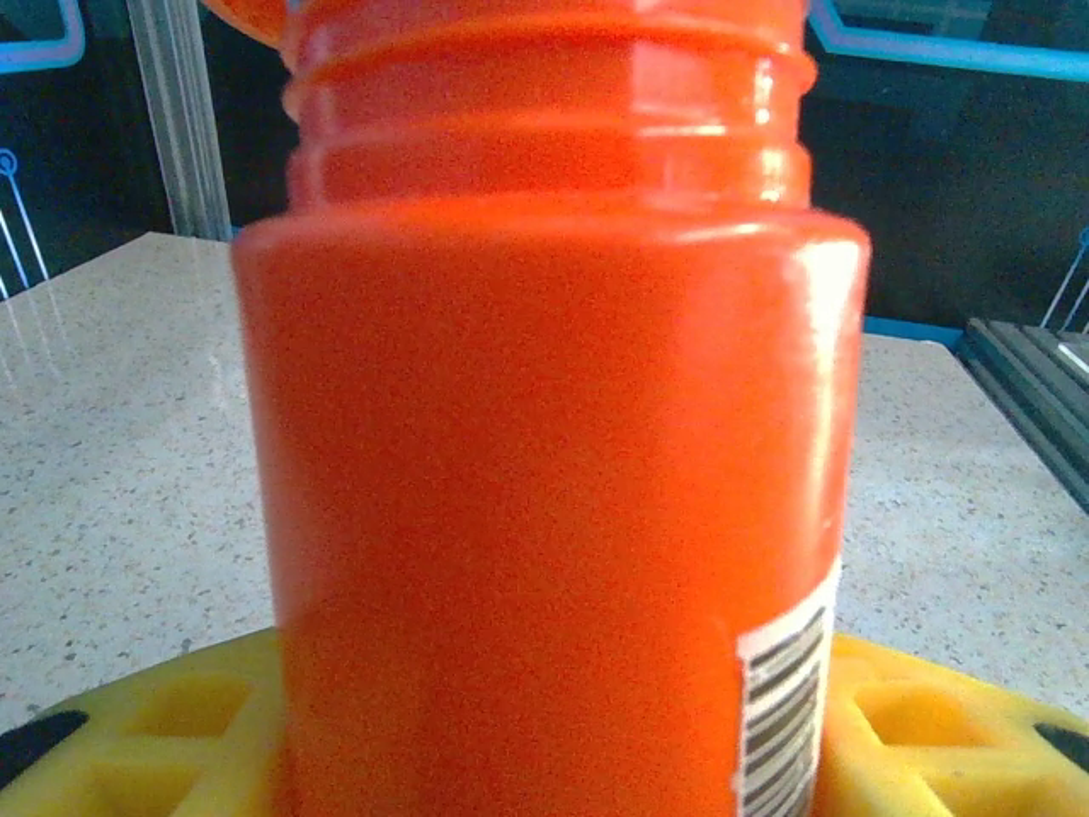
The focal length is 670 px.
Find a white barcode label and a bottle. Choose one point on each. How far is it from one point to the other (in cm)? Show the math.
White barcode label: at (785, 654), depth: about 5.5 cm
Bottle: at (550, 298), depth: about 4.4 cm
Offset across the image: about 3.4 cm
Depth offset = 5.5 - 4.4 = 1.1 cm
Total distance = sqrt(offset across the image^2 + depth offset^2) = sqrt(3.4^2 + 1.1^2) = 3.6 cm
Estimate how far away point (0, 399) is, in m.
0.366
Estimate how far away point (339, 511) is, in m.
0.051
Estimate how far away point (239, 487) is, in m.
0.324
